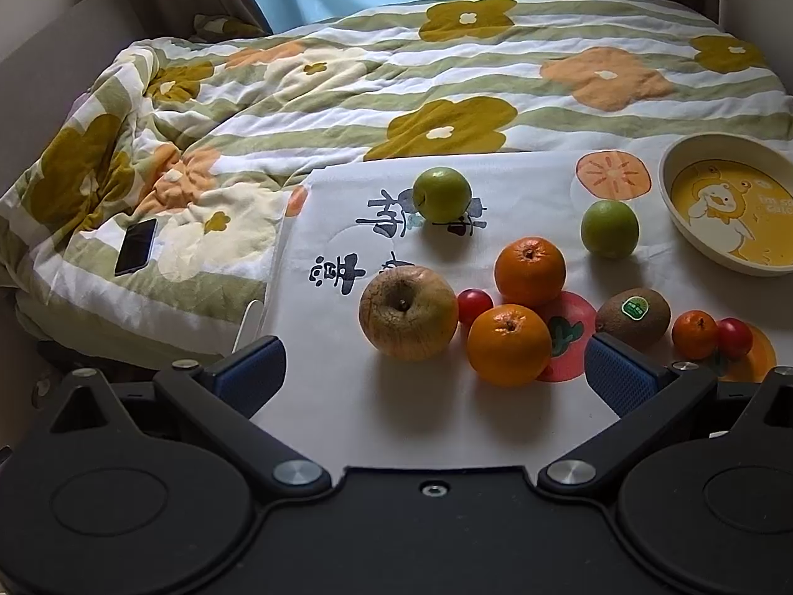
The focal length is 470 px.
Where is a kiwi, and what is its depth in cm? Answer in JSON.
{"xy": [637, 314], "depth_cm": 31.5}
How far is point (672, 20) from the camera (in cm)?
112.3
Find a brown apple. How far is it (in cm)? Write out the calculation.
Pixel: (409, 314)
Edge pixels: (358, 313), (458, 313)
Apparent span = 458 - 358 = 100 px
Real span ~ 7.2 cm
Distance = focal length * real span / apparent span = 470 * 7.2 / 100 = 33.8 cm
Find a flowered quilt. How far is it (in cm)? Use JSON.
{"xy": [201, 140], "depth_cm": 101.3}
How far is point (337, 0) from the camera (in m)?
1.565
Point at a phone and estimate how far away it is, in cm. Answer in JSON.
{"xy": [136, 244], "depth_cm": 77.9}
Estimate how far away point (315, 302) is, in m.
0.409
